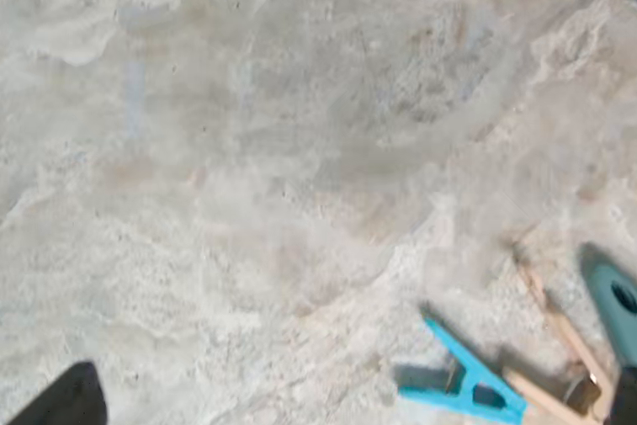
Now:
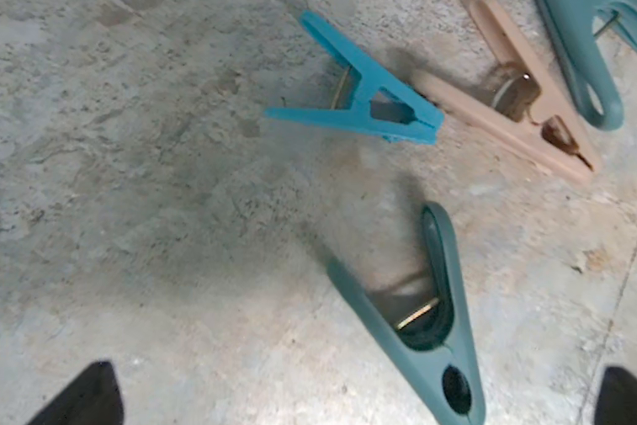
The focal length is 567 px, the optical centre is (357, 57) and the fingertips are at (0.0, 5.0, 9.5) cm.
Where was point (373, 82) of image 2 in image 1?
[474, 374]
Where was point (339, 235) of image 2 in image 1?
out of view
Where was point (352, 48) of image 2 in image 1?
[458, 345]
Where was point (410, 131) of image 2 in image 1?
[502, 415]
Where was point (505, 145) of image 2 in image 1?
out of view
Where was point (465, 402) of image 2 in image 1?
out of view
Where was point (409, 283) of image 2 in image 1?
out of view
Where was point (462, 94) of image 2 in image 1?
[539, 390]
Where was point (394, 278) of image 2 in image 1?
out of view
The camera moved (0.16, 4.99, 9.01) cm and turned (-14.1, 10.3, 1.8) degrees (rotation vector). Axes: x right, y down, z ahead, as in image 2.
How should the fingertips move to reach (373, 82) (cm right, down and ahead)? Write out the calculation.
In image 1: (474, 374)
Lens distortion: small, but non-square pixels can throw off triangulation
Estimated depth ≈ 15.2 cm
Right of the camera = (x − centre x) × depth ÷ focal length = (373 − 357) × 15.2 ÷ 567 = 0.4 cm
Down from the camera = (y − centre y) × depth ÷ focal length = (82 − 57) × 15.2 ÷ 567 = 0.7 cm
Offset = (right, down, depth) − fingertips = (0.4, 0.7, 15.2) − (0.0, 5.0, 9.5) = (0.4, -4.3, 5.7) cm
Between the fingers? no
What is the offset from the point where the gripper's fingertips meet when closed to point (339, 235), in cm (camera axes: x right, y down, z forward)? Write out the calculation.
In image 1: out of view, so can't triangulate
Estimated depth ≈ 15.6 cm
Right of the camera ≈ -0.5 cm
Down from the camera ≈ 4.6 cm
Offset = (right, down, depth) − fingertips = (-0.5, 4.6, 15.6) − (0.0, 5.0, 9.5) = (-0.5, -0.4, 6.1) cm
Between the fingers? no
